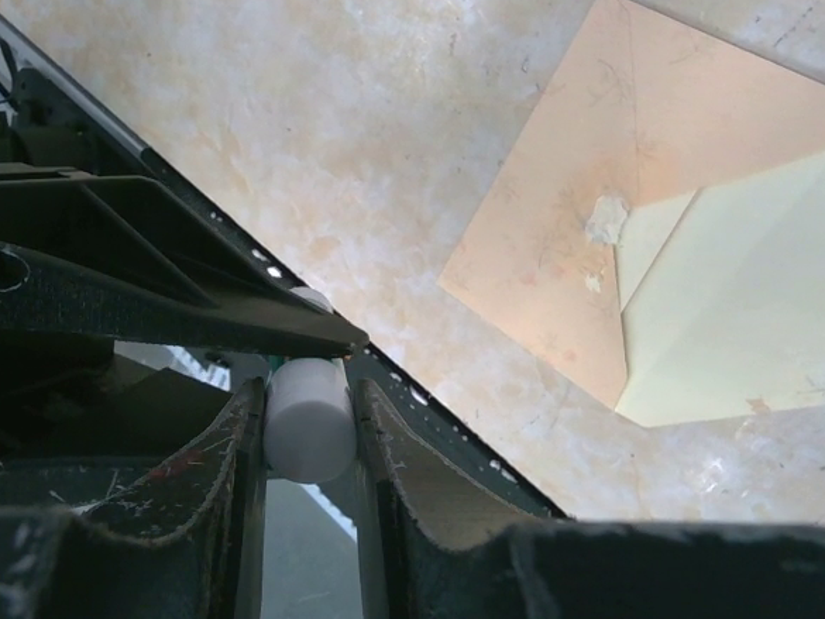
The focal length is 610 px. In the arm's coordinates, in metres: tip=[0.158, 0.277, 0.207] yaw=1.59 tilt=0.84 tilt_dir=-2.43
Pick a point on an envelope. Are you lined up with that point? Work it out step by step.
Envelope: at (673, 254)
Spot straight below the gripper: (545, 264)
Offset right in the picture ~ 0.055 m
Offset up in the picture ~ 0.011 m
Picture right, in the arm's axes = (cos(yaw), sin(yaw)) = (cos(1.59), sin(1.59)) = (-0.019, 1.000)
Picture up, in the arm's axes = (-sin(yaw), cos(yaw)) = (-1.000, -0.019)
Move = offset right * picture right + offset up * picture up = 0.055 * (-0.019, 1.000) + 0.011 * (-1.000, -0.019) = (-0.012, 0.055) m
Goal = tip + move = (0.158, 0.277) + (-0.012, 0.055) = (0.146, 0.332) m
Length of the move = sqrt((-0.012)**2 + 0.055**2) = 0.056 m
Lined up (within 0.02 m)? 0.056 >= 0.02, so no
